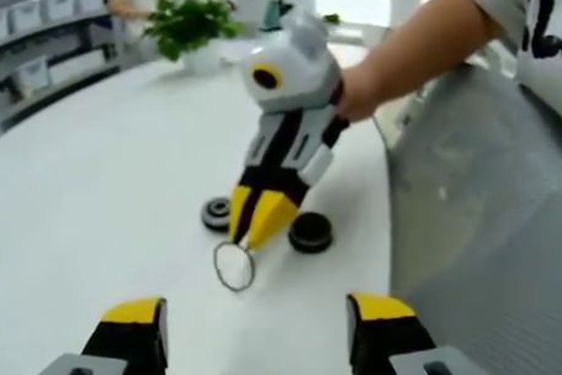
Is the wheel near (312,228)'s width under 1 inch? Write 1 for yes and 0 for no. 0
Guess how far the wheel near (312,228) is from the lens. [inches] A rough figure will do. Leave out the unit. 9
